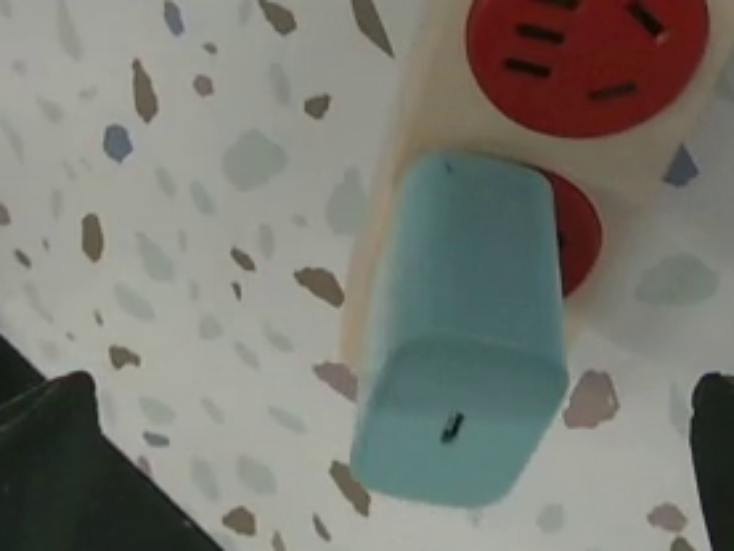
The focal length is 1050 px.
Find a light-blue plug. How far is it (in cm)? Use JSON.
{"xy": [467, 377], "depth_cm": 15.2}
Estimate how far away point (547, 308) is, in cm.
15.7
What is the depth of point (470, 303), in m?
0.154
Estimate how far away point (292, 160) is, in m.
0.288
